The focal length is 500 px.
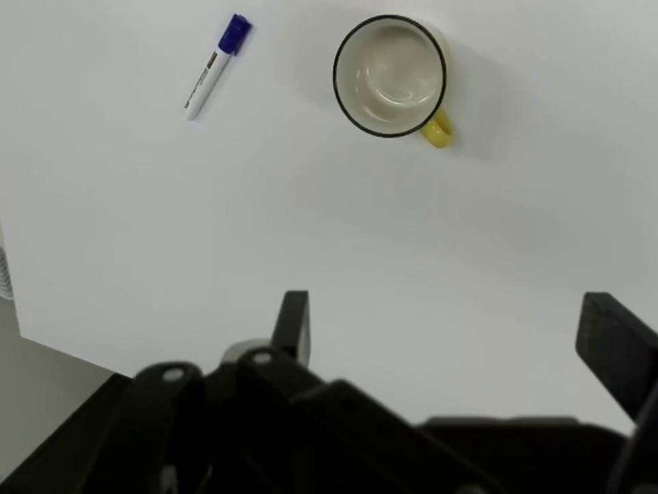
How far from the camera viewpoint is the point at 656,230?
1.582 feet

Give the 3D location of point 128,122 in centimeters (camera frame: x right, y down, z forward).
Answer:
(-24.0, -15.0, 61.8)

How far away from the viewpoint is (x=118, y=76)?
0.594 m

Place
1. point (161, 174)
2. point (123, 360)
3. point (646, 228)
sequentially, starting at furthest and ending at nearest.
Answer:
1. point (123, 360)
2. point (161, 174)
3. point (646, 228)

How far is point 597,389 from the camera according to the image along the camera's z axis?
577mm

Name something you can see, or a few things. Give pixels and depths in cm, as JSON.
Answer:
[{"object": "cup", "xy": [391, 76], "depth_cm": 49.1}]

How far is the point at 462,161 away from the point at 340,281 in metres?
0.212

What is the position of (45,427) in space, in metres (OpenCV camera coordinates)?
(-0.655, 0.418, 1.199)

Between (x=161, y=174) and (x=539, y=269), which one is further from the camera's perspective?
(x=161, y=174)

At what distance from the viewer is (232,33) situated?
51.6 centimetres

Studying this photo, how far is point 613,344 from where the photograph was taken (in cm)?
13.6

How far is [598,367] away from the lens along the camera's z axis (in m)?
0.145

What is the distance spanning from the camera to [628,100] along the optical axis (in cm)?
44.3

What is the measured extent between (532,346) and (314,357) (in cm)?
28.5

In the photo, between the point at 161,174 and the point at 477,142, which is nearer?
the point at 477,142

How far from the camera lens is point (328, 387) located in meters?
0.098

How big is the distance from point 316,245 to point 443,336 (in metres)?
0.193

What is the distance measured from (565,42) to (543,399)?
0.411 meters
